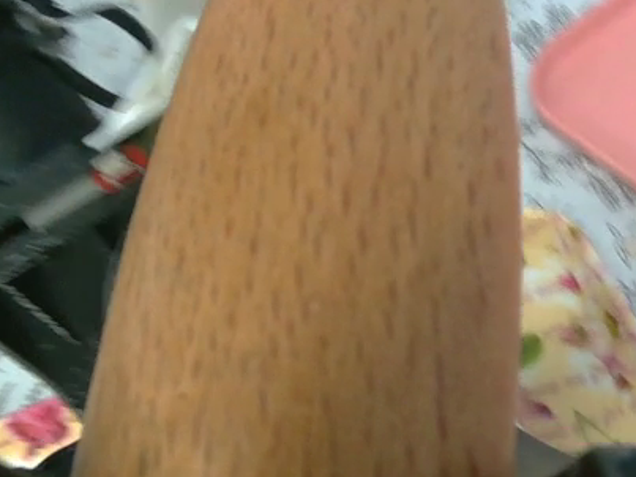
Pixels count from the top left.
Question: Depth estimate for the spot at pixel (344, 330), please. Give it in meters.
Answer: Approximately 0.053 meters.

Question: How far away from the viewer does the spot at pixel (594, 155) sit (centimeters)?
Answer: Approximately 27.3 centimeters.

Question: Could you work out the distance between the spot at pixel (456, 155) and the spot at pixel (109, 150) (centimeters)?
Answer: Approximately 17.9 centimeters.

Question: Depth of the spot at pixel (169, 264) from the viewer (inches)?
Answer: Approximately 2.2 inches.

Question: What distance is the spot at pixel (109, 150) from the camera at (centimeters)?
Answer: Approximately 22.0 centimeters.

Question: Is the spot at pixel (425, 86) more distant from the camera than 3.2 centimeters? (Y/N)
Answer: Y.

